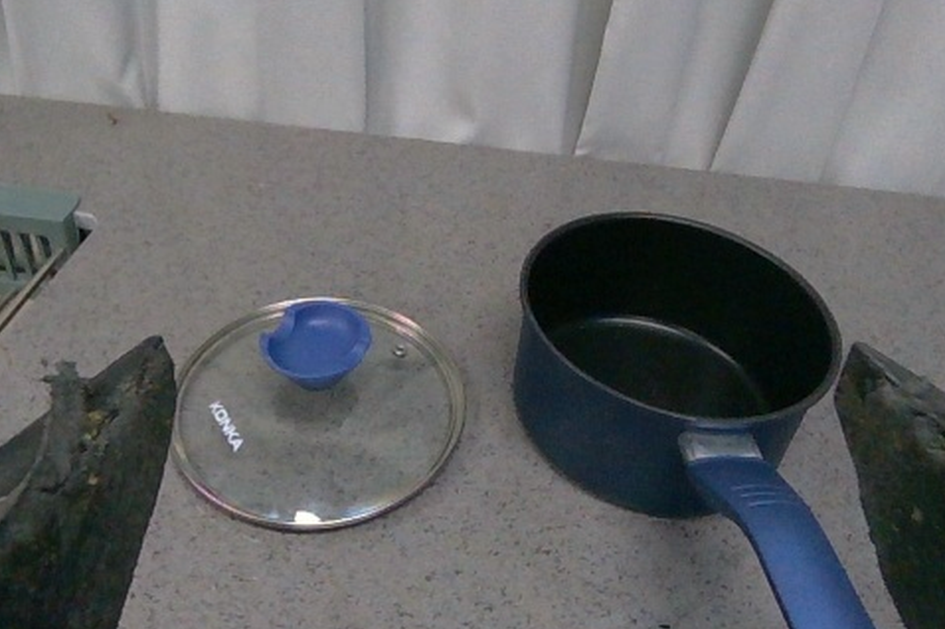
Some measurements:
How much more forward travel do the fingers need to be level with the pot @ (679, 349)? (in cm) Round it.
32cm
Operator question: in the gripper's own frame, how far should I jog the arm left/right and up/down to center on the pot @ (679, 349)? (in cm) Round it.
right 15cm; down 26cm
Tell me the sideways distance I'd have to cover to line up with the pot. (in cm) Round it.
right 15cm
